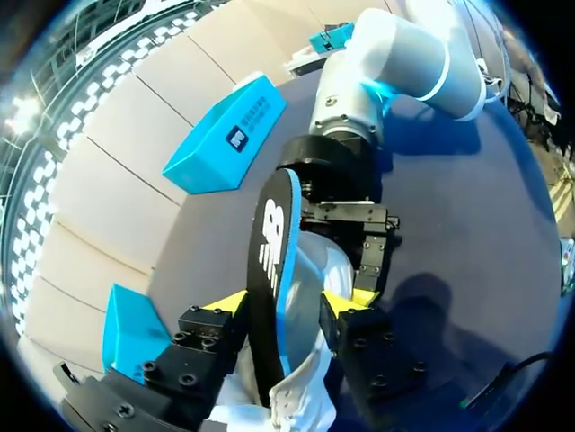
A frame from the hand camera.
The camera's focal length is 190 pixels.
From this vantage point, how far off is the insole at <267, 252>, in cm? ~11.9 centimeters
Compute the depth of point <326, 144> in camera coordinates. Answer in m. ~0.137 meters
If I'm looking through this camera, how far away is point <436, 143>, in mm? ~212 millimeters
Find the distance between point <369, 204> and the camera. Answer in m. ~0.157 meters
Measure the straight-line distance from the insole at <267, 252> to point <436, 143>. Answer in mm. ~301 millimeters
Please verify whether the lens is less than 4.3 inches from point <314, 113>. no
